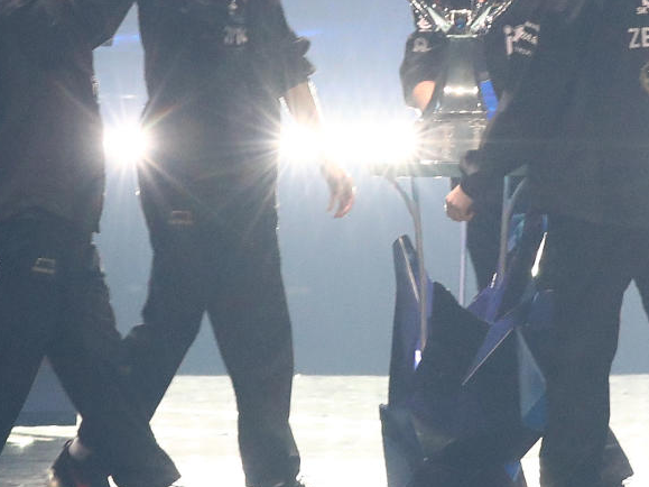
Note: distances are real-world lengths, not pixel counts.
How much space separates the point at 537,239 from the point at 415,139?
0.53 meters

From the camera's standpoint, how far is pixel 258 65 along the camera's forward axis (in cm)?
970

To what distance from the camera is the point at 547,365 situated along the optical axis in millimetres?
9216

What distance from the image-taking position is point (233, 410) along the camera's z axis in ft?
47.0

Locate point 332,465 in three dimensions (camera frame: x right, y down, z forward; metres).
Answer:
(0.02, 0.66, 11.72)

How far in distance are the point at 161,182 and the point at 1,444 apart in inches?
29.9

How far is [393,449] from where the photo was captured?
31.3 feet

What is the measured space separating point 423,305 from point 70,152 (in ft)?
3.13

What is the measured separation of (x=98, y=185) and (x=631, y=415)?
482 centimetres

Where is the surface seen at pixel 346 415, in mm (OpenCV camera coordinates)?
(79, 608, 13972)

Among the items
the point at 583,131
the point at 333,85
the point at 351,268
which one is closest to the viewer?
the point at 583,131

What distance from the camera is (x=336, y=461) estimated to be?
1185cm

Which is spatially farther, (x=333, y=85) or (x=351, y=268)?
(x=333, y=85)

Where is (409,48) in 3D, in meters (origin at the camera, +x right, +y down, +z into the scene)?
(0.21, -0.48, 9.80)

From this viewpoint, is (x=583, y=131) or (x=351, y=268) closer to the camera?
(x=583, y=131)

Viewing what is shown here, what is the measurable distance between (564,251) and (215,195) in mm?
942

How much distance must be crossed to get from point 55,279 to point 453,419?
0.99 meters

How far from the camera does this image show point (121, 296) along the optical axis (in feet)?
77.5

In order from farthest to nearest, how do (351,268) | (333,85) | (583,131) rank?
(333,85) > (351,268) > (583,131)

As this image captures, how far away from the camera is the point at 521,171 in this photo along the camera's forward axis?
10.0m

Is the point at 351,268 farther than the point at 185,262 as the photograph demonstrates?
Yes

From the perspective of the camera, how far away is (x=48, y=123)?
30.6 ft

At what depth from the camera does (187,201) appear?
9.52 meters
